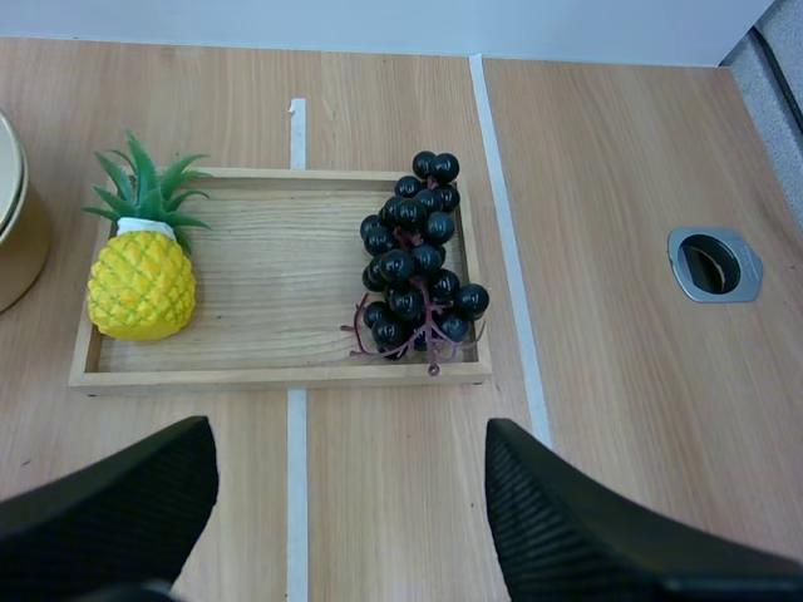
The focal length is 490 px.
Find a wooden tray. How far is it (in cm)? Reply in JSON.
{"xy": [280, 260], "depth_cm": 35.2}
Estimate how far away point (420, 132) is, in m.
0.420
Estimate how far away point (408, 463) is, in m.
0.319
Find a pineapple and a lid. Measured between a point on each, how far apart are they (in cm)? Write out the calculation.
Pineapple: pixel (141, 297), depth ~ 27.3 cm
Lid: pixel (9, 147), depth ~ 28.6 cm
Gap across the image ~ 12.3 cm
Depth gap = 28.6 - 27.3 = 1.3 cm
Straight-line distance = sqrt(gap across the image**2 + depth gap**2) = sqrt(12.3**2 + 1.3**2) = 12.4 cm
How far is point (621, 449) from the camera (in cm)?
33.9
